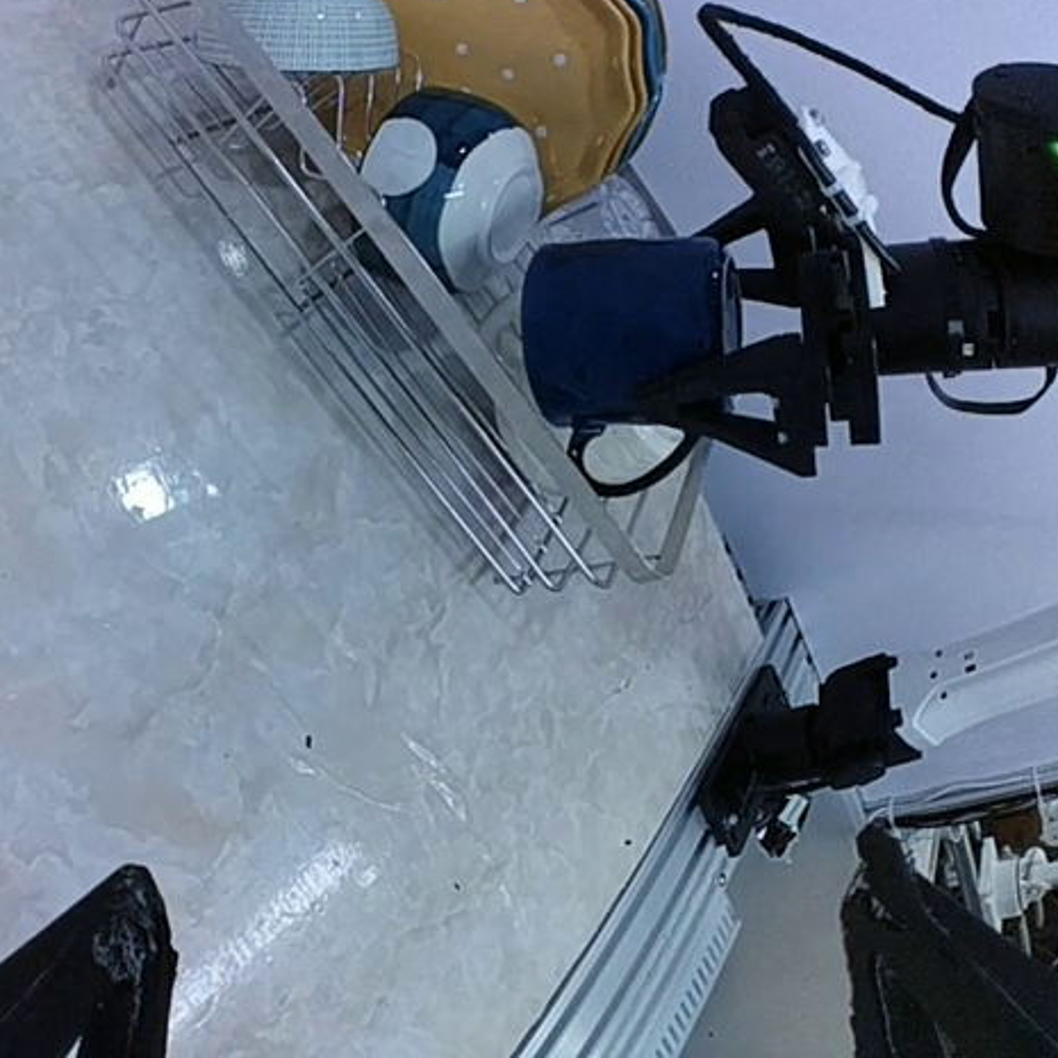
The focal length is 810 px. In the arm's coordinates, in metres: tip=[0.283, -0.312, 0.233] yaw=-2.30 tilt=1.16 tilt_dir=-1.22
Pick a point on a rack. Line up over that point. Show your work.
Rack: at (242, 142)
Where the gripper would land: (31, 874)
Error right in the image ~ 0.019 m
Error up in the image ~ 0.388 m
Image right, in the arm's axes = (cos(yaw), sin(yaw)) = (cos(-2.30), sin(-2.30)) = (-0.666, -0.746)
Image up, in the arm's axes = (-sin(yaw), cos(yaw)) = (0.746, -0.666)
Move = error right * image right + error up * image up = 0.019 * (-0.666, -0.746) + 0.388 * (0.746, -0.666) = (0.277, -0.273) m
Target = tip + move = (0.283, -0.312) + (0.277, -0.273) = (0.560, -0.585) m
Distance to move = sqrt(0.277**2 + (-0.273)**2) = 0.389 m
Lined up before moving (within 0.02 m)? 0.389 >= 0.02, so no
